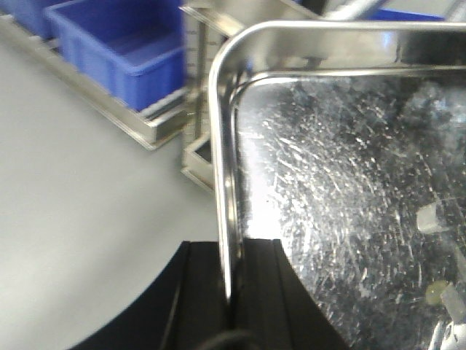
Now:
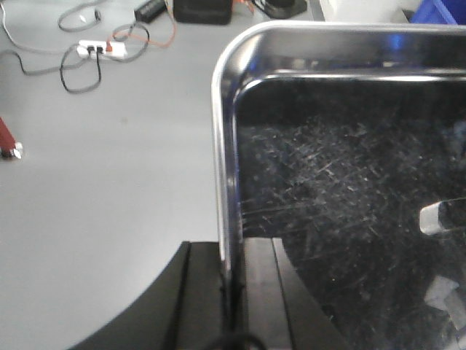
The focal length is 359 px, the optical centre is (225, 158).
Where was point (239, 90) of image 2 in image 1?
moved
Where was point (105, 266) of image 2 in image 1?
[88, 308]
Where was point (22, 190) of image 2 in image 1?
out of view
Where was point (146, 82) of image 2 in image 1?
hidden
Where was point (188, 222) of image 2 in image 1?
hidden
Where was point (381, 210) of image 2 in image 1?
moved
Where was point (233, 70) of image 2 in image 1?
moved
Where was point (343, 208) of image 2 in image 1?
moved
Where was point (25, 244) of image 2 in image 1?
out of view
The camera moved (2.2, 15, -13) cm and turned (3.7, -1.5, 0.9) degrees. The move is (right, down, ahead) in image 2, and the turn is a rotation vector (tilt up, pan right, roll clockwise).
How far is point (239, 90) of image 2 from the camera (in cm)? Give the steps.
In image 1: it moved, so can't triangulate
Depth by eye ≈ 20.3 cm
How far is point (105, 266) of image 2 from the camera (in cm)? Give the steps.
In image 1: (88, 308)
Lens distortion: small
With the camera's turn undone = (88, 308) rotated by (-3.7, 1.5, -0.9) degrees = (97, 337)
Shift in y = 337 − 266 = 71 px
Pixels from centre = 337 − 158 = 179 px
Depth = (focal length × move down − pixels from centre × move ahead) ÷ shift = (359 × 15 − 179 × (-13)) ÷ 71 = (5385 − (-2327)) ÷ 71 = 7712 ÷ 71 = 108.6 cm
